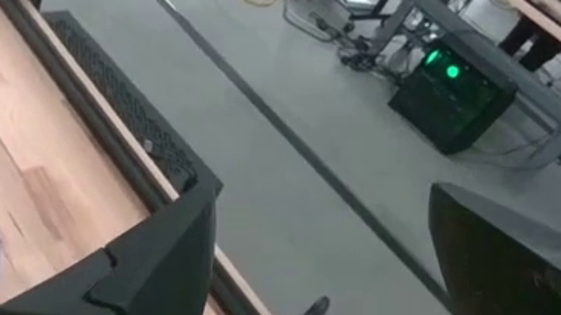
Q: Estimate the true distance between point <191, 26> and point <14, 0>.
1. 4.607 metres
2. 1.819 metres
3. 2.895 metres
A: 2. 1.819 metres
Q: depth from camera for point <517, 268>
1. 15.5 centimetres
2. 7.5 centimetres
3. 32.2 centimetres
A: 2. 7.5 centimetres
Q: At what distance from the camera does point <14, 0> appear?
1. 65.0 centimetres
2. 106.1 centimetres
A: 1. 65.0 centimetres
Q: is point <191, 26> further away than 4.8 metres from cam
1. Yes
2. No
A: 2. No
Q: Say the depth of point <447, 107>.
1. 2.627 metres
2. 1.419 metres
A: 1. 2.627 metres
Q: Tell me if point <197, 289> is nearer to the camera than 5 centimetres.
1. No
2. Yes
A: 1. No
